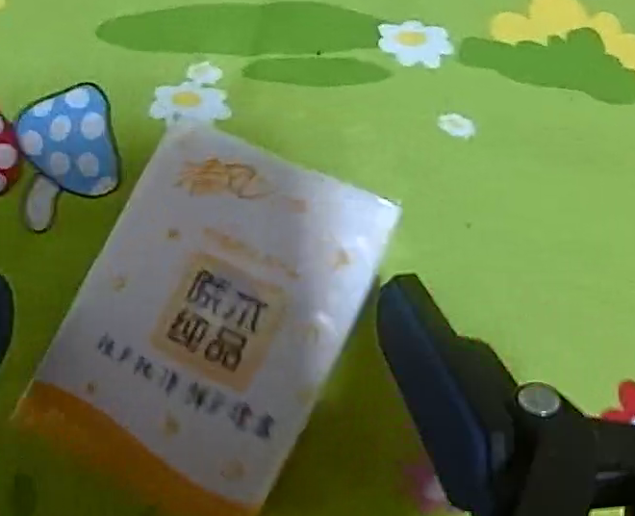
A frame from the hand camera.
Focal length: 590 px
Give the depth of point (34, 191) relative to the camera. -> 137mm
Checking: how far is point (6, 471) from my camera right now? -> 124mm
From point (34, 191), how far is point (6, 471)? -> 73mm
